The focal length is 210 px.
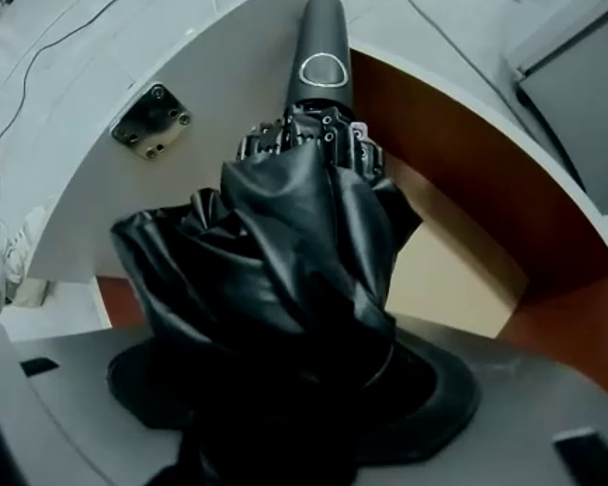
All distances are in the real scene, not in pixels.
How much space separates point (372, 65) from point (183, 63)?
0.128 m

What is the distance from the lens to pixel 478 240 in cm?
17.5

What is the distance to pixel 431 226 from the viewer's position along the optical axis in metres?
0.186

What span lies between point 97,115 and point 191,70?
0.350 metres

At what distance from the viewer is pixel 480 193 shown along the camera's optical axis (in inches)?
5.67

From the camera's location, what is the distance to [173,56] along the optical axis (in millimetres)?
76

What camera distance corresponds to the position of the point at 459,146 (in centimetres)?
12.5

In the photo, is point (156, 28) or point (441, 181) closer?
point (441, 181)

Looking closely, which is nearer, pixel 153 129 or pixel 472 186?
pixel 153 129

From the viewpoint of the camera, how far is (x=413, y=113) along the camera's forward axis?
5.20 inches

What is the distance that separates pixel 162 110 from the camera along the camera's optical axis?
0.091m

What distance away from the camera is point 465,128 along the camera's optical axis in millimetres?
108

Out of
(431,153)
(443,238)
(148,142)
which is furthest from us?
(443,238)

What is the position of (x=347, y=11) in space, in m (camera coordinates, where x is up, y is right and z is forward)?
(0.384, 0.084, 0.228)

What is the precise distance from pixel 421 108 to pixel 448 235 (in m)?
0.118

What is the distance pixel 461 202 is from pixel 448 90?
0.372 feet

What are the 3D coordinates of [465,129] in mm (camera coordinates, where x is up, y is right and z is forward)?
(69, 108, 108)
